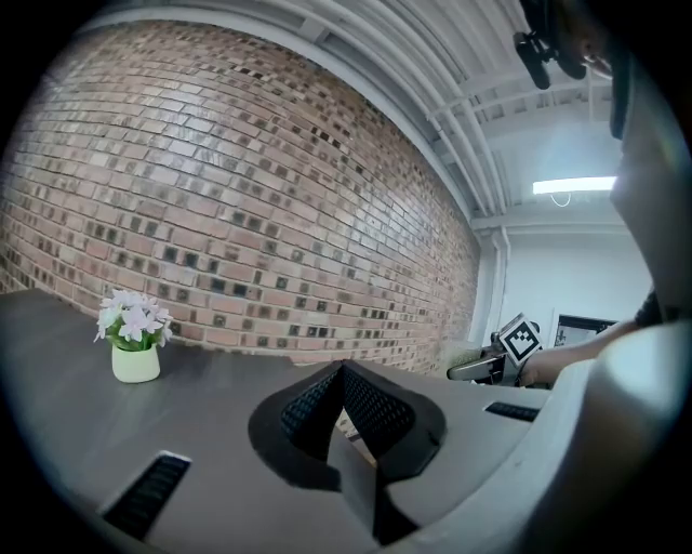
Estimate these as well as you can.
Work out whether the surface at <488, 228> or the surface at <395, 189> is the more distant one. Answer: My answer is the surface at <488, 228>.
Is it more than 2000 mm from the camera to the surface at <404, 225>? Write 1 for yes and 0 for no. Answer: 0
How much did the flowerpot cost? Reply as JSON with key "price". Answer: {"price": "can't tell from the photo"}
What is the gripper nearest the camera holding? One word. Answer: Nothing
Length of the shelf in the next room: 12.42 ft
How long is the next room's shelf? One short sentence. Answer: The shelf in the next room is 12.42 ft long.
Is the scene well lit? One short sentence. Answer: Yes, the scene is fairly well lit.
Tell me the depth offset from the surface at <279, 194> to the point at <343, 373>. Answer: I'd say -483 mm.
